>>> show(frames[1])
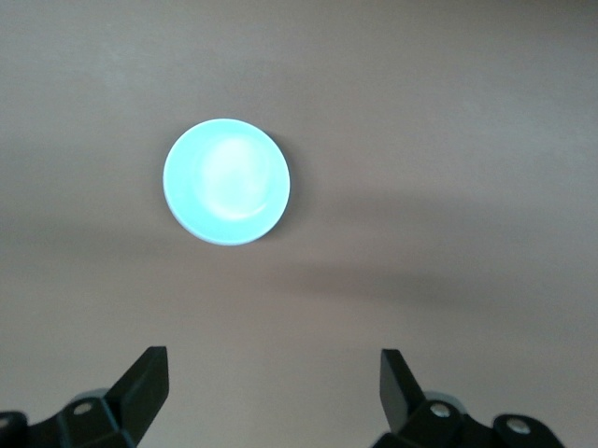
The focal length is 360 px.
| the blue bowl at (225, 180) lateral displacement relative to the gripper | left 0.066 m |
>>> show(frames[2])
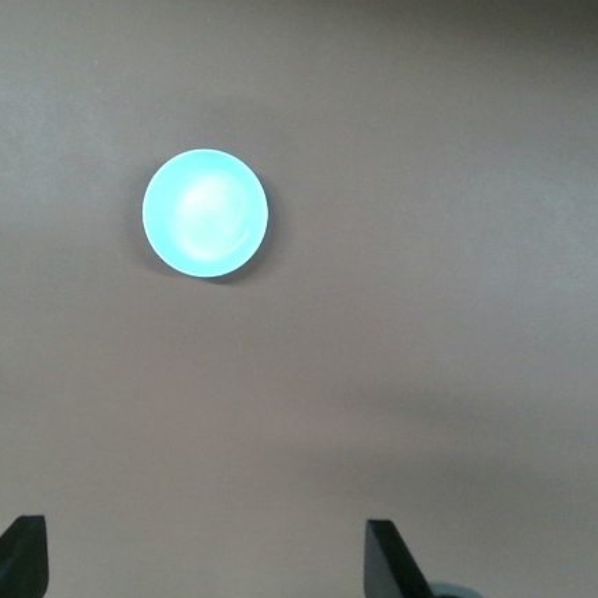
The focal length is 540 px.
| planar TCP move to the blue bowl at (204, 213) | left 0.028 m, up 0.137 m |
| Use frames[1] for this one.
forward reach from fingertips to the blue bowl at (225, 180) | 0.224 m |
